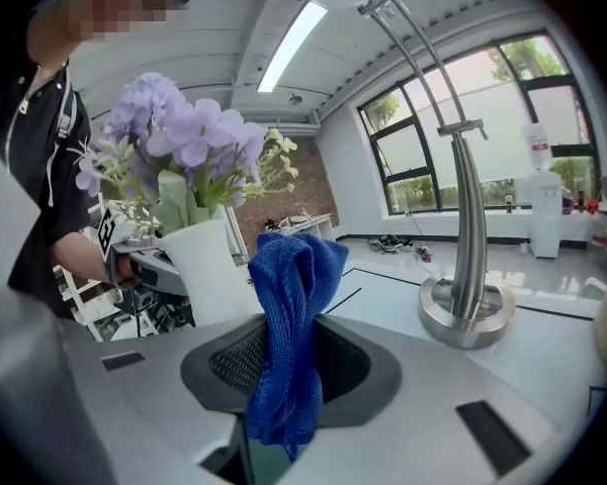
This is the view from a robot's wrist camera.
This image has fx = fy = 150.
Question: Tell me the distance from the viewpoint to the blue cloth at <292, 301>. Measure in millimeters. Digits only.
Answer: 82

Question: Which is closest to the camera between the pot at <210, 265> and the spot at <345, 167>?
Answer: pot at <210, 265>

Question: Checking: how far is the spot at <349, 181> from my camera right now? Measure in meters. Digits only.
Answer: 3.058

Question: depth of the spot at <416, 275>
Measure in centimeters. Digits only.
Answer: 29.6

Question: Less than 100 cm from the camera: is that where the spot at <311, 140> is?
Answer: No.

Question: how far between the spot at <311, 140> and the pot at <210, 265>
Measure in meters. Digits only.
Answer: 3.917

